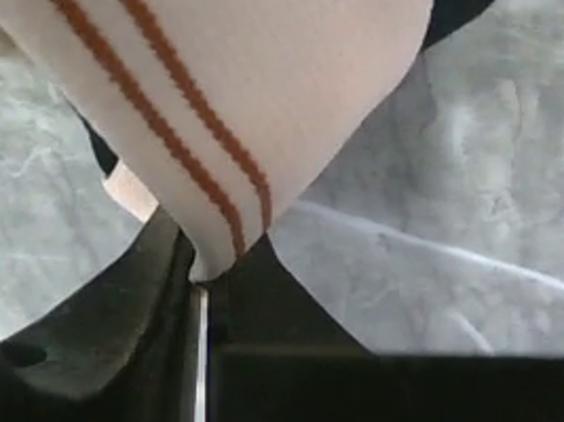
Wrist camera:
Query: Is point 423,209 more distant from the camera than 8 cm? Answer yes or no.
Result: Yes.
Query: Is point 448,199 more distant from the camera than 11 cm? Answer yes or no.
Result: Yes.
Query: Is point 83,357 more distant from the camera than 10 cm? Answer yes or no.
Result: No.
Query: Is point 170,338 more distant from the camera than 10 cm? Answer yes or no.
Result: No.
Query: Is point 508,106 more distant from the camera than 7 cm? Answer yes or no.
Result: Yes.
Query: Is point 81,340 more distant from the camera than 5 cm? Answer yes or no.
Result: Yes.
